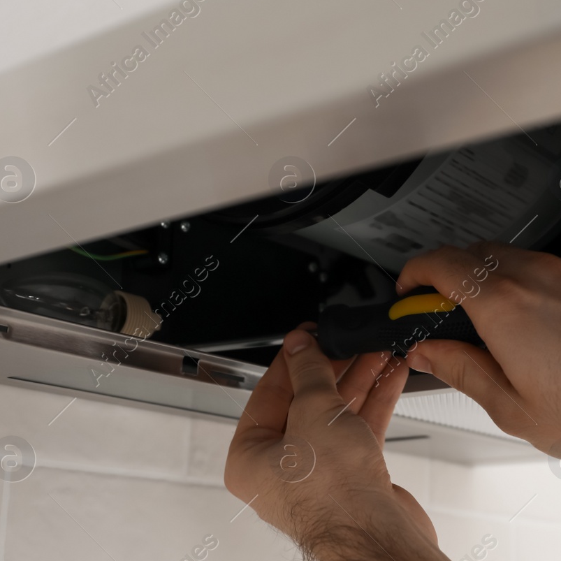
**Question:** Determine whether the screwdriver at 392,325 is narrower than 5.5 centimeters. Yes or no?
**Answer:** yes

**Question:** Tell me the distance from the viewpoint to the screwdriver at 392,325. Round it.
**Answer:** 0.53 meters

